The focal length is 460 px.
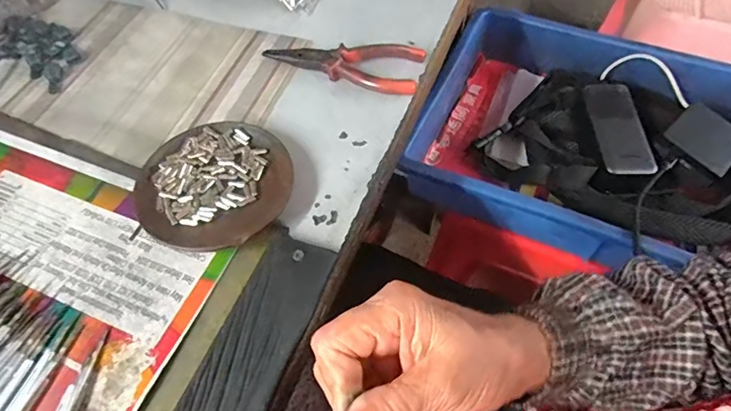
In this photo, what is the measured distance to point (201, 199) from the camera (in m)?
0.34

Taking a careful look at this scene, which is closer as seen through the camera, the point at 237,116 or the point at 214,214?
the point at 214,214

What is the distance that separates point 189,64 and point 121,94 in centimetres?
6.7

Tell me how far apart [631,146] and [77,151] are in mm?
551

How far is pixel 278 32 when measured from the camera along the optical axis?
1.525 feet

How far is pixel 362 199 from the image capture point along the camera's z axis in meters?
0.35

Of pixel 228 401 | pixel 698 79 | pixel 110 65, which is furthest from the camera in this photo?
pixel 698 79

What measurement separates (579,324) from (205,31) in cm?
42.7

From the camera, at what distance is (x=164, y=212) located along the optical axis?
0.33m

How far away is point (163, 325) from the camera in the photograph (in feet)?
0.99

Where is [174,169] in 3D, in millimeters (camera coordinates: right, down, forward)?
(-146, -28, 353)

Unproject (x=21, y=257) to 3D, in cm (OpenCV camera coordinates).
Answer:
(-24.8, 3.8, 33.2)

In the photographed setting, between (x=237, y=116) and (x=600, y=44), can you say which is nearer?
(x=237, y=116)

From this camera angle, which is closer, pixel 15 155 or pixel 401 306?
pixel 401 306

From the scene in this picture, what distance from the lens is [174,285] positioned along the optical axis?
12.44 inches

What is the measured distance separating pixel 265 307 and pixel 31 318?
15.4 cm

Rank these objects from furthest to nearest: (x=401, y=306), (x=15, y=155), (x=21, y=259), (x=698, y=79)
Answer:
(x=698, y=79)
(x=15, y=155)
(x=21, y=259)
(x=401, y=306)

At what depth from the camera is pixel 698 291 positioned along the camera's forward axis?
0.948 ft

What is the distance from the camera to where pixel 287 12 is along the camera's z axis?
475mm

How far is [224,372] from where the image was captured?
275 mm

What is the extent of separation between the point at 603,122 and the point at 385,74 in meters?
0.28

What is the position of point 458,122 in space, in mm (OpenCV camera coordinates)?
(124, -110, 611)

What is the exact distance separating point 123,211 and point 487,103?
1.529 feet
